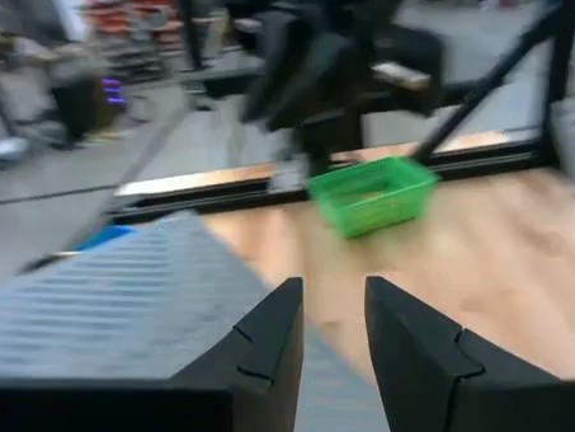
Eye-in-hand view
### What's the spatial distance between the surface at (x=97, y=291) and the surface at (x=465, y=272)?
approx. 15.0 in

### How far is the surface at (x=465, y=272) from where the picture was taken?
approx. 18.4 in

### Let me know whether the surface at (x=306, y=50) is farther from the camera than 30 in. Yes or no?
no

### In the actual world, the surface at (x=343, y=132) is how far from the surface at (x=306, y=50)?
approx. 16.4 in

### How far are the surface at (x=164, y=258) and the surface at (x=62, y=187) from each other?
approx. 142.5 in

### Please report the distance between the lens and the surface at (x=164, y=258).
approx. 12.9 in

